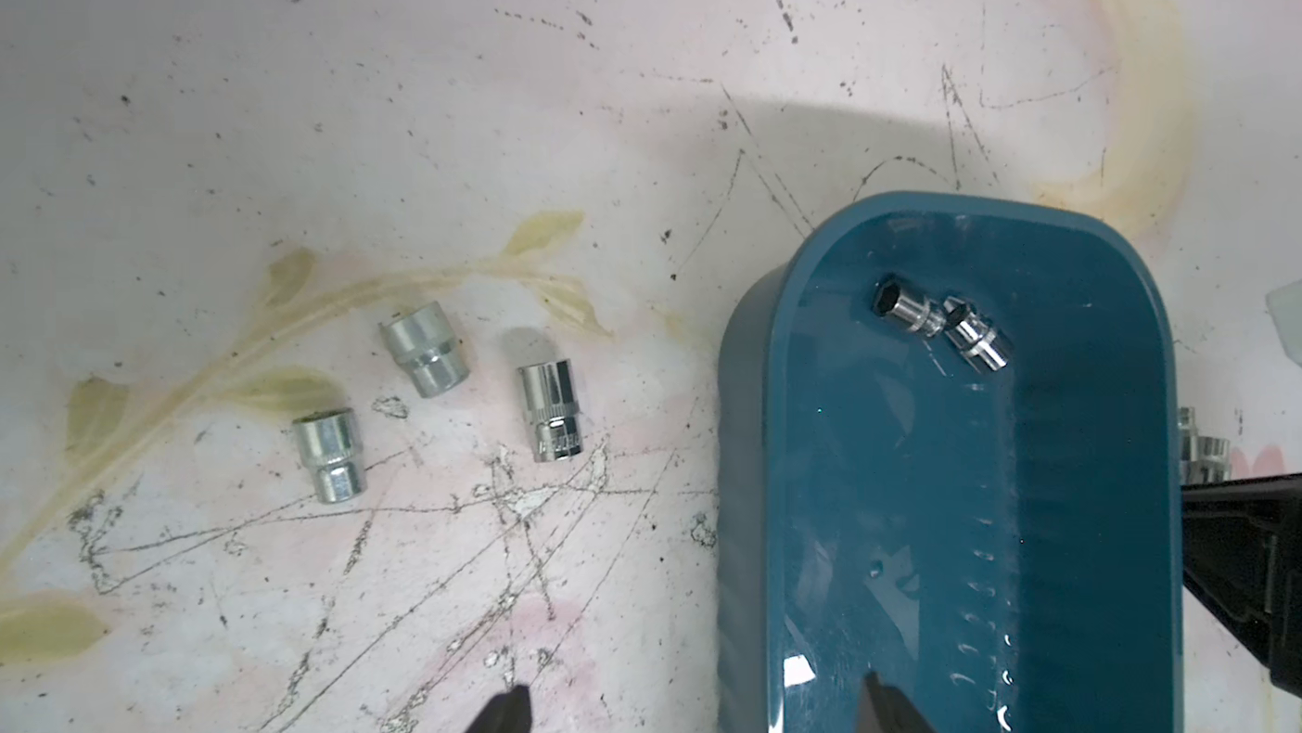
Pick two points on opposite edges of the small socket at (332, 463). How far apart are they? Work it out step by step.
Actual size ≈ 2.4 cm
Edge pixels: (321, 412), (341, 502)
Apparent size = √((341 − 321)² + (502 − 412)²) = 92 px
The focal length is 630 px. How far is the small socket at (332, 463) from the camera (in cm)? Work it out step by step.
Depth = focal length × actual size / apparent size = 630 × 2.4 / 92 = 16.4 cm
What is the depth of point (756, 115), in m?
0.239
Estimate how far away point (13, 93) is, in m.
0.160
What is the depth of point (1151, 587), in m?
0.225
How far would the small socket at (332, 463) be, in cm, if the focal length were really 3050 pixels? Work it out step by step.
Depth = focal length × actual size / apparent size = 3050 × 2.4 / 92 = 79.6 cm
